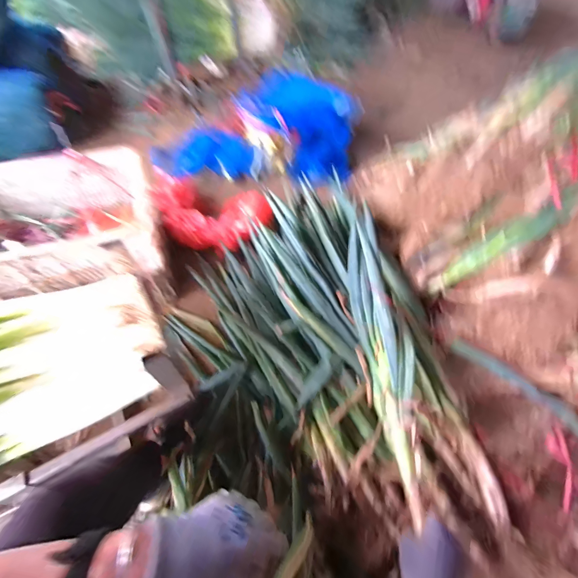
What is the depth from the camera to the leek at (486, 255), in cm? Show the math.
Opposite edges: (427, 284), (563, 210)
Real size parallel to the image plane: about 36.3 cm
Size in the image = sqrt((563 - 427)^2 + (284 - 210)^2) = 155 px
Focal length: about 290 px
Depth = focal length * real size / size in the image = 290 * 36.3 / 155 = 67.9 cm
